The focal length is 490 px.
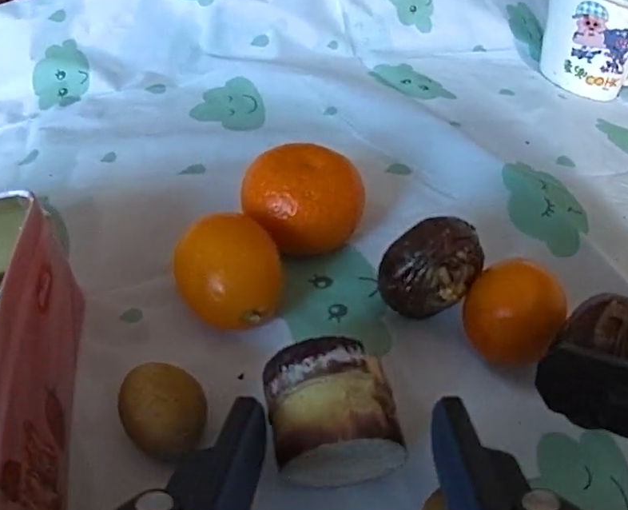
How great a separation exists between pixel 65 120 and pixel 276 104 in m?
0.134

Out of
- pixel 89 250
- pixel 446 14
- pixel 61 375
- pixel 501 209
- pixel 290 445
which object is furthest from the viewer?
pixel 446 14

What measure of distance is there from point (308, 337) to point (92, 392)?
0.075 metres

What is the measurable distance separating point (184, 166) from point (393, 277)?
0.133 m

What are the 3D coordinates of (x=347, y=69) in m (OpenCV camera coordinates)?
(0.022, -0.131, 0.327)

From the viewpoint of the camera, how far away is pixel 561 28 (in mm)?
328

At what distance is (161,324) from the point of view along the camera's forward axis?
16.4 cm

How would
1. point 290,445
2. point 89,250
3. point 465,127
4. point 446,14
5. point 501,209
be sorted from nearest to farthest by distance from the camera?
point 290,445, point 89,250, point 501,209, point 465,127, point 446,14

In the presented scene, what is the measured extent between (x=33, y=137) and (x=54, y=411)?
20.3 cm

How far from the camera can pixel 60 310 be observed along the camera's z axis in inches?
5.64

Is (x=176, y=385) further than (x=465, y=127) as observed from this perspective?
No

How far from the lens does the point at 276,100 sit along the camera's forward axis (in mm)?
289

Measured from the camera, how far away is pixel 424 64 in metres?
0.349

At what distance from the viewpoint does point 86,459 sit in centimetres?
12.6

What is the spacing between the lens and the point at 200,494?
7.8cm

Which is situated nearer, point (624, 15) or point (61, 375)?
point (61, 375)

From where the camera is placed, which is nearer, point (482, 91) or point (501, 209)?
point (501, 209)

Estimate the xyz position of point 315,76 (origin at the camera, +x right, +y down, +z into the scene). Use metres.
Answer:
(0.000, -0.115, 0.300)

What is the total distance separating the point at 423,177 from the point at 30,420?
0.198 meters

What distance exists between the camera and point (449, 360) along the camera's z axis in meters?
0.156

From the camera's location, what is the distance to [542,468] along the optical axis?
0.415 ft

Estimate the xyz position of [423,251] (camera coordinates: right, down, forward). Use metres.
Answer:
(0.034, -0.001, 0.148)

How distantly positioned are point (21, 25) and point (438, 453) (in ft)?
1.272
